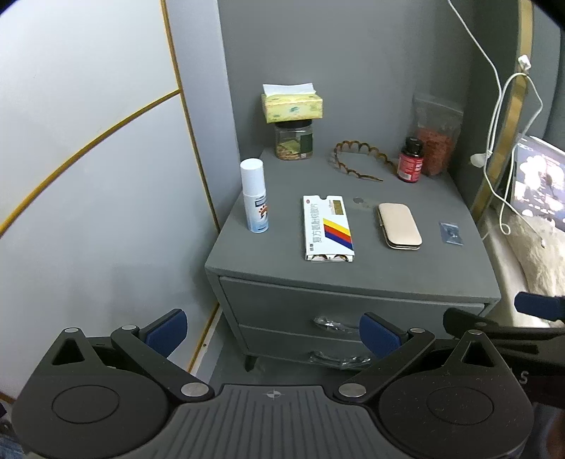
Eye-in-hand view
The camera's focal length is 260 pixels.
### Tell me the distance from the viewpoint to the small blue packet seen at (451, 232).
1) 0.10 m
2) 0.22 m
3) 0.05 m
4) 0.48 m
4)

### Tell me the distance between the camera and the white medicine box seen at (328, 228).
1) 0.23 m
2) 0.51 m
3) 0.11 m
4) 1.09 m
2)

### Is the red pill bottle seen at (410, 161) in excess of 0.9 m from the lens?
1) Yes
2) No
2)

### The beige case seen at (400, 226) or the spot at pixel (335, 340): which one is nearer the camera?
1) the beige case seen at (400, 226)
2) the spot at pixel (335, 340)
1)

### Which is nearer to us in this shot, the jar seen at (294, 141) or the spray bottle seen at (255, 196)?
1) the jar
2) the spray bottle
2)

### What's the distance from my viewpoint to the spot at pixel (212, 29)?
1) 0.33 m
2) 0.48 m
2)

